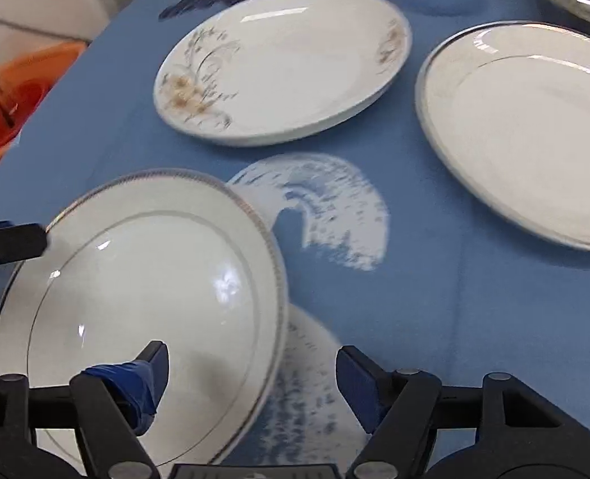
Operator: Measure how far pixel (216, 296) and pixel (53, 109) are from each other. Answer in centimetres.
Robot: 34.5 centimetres
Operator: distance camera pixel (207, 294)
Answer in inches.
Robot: 6.1 inches
